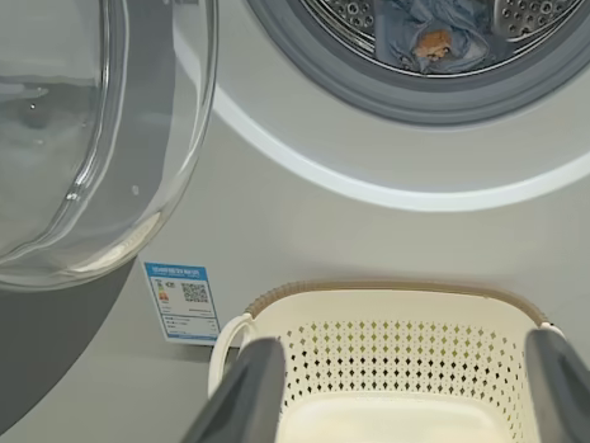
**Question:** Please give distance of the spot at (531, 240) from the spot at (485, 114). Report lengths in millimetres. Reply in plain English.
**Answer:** Straight-line distance, the spot at (531, 240) to the spot at (485, 114): 123 mm.

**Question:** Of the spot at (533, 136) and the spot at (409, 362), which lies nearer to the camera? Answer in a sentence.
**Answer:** Between the spot at (533, 136) and the spot at (409, 362), the one that comes first in depth is the spot at (533, 136).

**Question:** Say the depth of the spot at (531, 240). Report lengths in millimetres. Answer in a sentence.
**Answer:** The spot at (531, 240) sits 528 mm from the camera.

